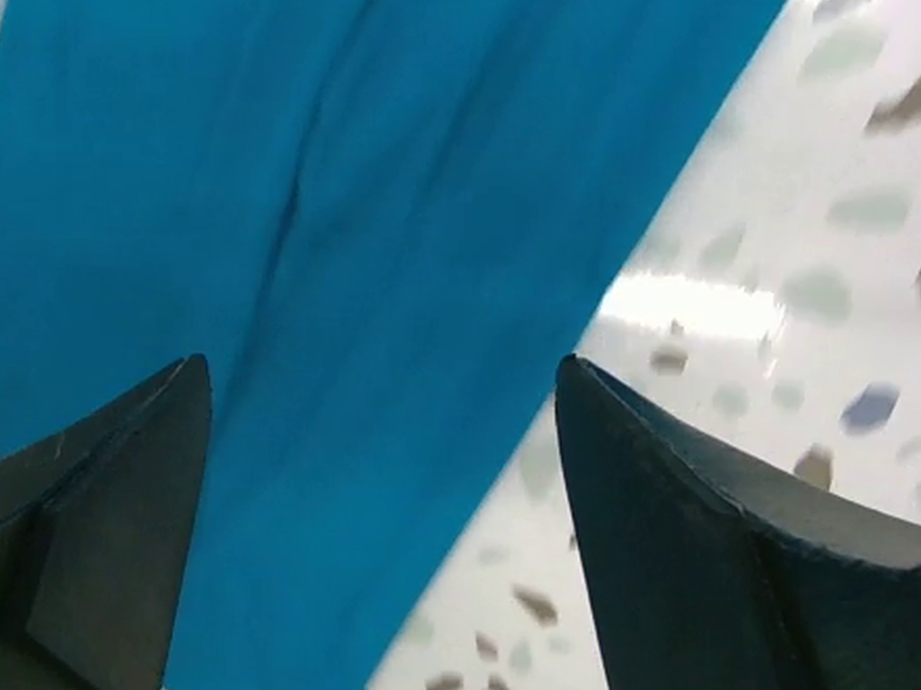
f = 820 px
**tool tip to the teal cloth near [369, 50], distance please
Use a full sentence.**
Distance from the claw tips to the teal cloth near [369, 50] is estimated at 109 millimeters.

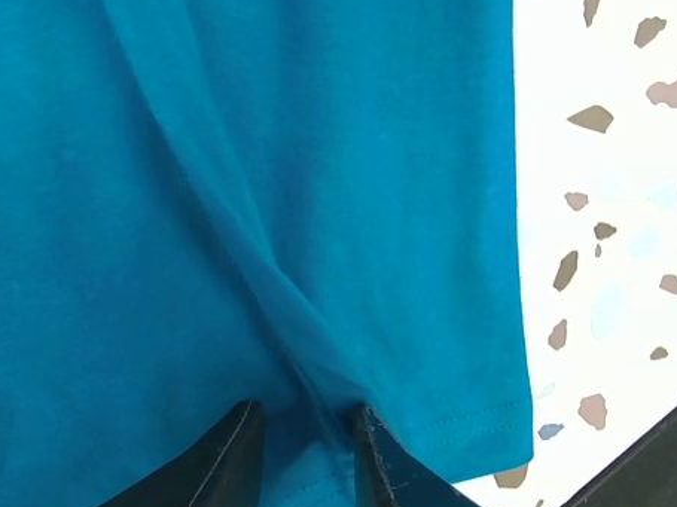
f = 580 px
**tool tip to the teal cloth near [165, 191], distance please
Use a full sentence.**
Distance from the claw tips to the teal cloth near [165, 191] is estimated at 64 millimeters.

